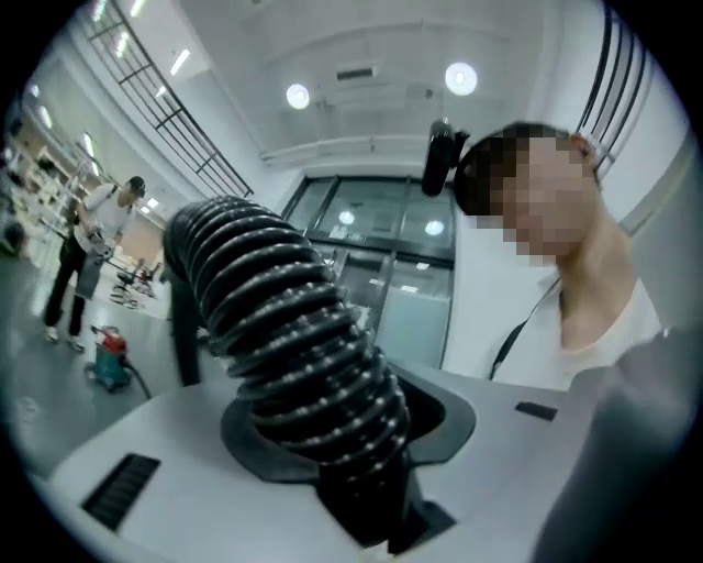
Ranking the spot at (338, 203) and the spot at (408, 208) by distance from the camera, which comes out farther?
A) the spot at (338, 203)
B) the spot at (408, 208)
A)
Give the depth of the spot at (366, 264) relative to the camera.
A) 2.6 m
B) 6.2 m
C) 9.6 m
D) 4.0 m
A)
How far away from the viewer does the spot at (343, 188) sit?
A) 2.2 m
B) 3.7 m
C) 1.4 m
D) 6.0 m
B)
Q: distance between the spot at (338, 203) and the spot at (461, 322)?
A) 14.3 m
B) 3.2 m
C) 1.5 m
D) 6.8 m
B)
